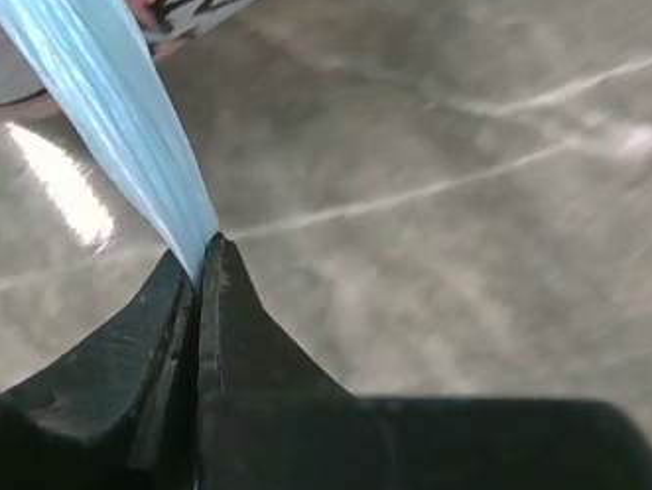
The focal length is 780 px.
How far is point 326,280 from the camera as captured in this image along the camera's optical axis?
1.017 ft

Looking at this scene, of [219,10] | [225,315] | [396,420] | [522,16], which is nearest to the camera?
[396,420]

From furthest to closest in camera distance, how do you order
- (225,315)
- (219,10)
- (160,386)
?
(219,10) → (225,315) → (160,386)

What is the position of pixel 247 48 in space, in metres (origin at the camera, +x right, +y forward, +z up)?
(-0.032, 0.306, 0.079)

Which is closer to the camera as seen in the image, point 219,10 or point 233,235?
point 219,10

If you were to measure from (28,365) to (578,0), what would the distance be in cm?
26.4

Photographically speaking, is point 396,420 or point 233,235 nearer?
point 396,420

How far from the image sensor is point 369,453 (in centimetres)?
3.4

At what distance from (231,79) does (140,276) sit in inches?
3.48

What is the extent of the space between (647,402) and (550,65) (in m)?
0.130

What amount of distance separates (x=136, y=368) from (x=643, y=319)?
259 mm

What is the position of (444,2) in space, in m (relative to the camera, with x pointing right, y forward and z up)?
(0.046, 0.301, 0.094)

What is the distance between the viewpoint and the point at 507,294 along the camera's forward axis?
30.7 cm

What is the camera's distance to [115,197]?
1.026 feet

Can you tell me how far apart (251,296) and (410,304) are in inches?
7.86

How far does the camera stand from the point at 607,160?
0.302m

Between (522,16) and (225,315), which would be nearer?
(225,315)

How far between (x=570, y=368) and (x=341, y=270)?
92 mm

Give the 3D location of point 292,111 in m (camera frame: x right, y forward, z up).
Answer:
(-0.014, 0.306, 0.053)

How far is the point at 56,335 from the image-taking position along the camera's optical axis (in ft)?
1.042

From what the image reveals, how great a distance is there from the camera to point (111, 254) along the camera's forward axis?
0.314 m

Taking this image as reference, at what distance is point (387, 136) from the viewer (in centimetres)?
30.5

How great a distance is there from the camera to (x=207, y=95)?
30.8cm
